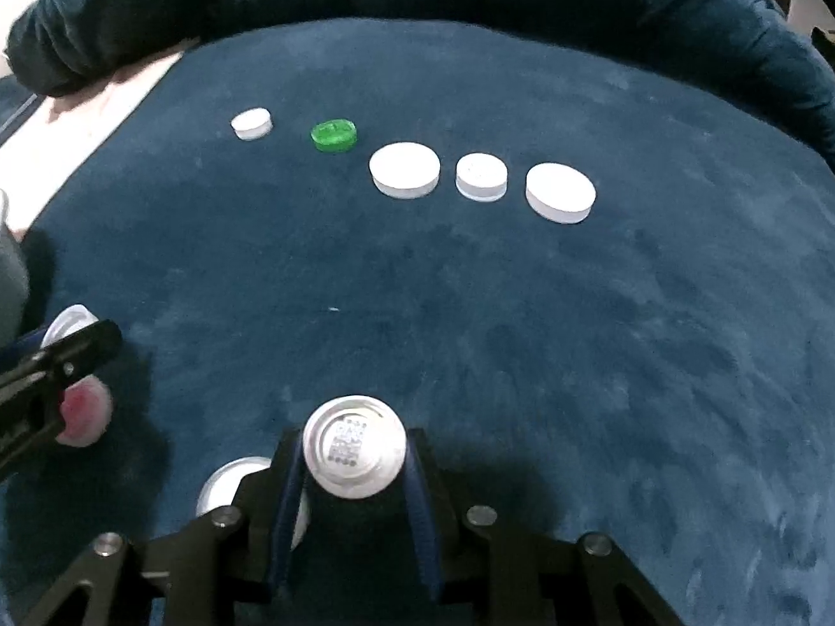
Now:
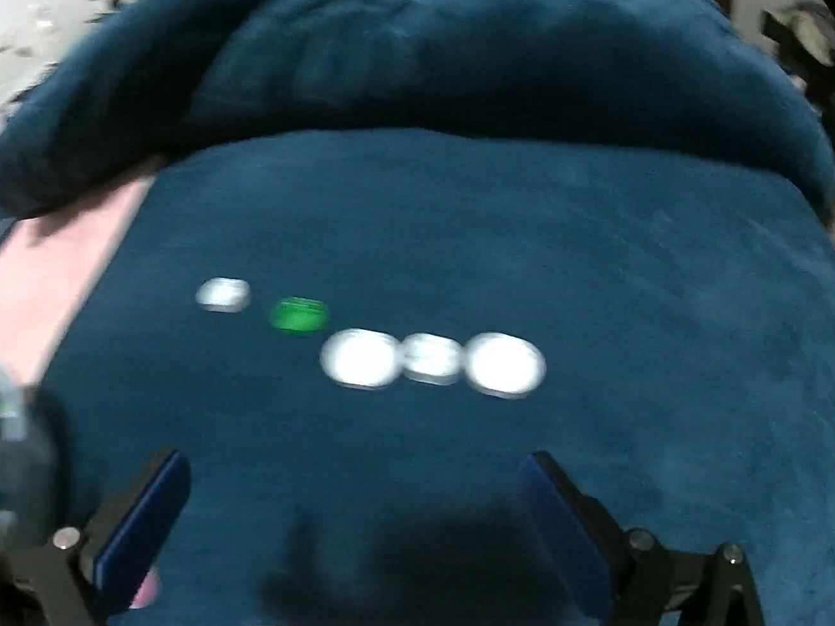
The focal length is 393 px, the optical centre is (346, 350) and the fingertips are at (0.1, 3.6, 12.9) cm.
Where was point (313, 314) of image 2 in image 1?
[355, 133]
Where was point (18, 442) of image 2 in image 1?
out of view
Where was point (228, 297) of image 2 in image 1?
[263, 123]
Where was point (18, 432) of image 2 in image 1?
out of view
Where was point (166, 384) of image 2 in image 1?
[179, 198]
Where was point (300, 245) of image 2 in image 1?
[344, 88]
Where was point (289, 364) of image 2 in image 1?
[324, 173]
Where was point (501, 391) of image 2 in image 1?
[555, 209]
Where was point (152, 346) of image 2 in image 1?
[169, 169]
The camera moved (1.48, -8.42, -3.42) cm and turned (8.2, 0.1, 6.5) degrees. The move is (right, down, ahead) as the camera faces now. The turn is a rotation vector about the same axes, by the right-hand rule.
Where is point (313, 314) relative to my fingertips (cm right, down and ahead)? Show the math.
In image 1: (355, 133)
Lens distortion: too large to triangulate
Depth by eye ~ 29.3 cm
Right of the camera = (x - centre x) * depth / focal length = (313 - 346) * 29.3 / 393 = -2.5 cm
Down from the camera = (y - centre y) * depth / focal length = (314 - 350) * 29.3 / 393 = -2.7 cm
From the fingertips = (right, down, depth) - fingertips = (-2.5, -2.7, 29.3) - (0.1, 3.6, 12.9) = (-2.6, -6.3, 16.4) cm
If I closed now, would that point be between the fingertips? no
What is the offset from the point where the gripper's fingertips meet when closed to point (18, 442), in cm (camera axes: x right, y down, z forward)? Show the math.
In image 1: out of view, so can't triangulate
Depth by eye ~ 20.4 cm
Right of the camera ~ -23.8 cm
Down from the camera ~ 6.6 cm
From the fingertips = (right, down, depth) - fingertips = (-23.8, 6.6, 20.4) - (0.1, 3.6, 12.9) = (-23.9, 3.0, 7.5) cm
If I closed now, would that point be between the fingertips? no
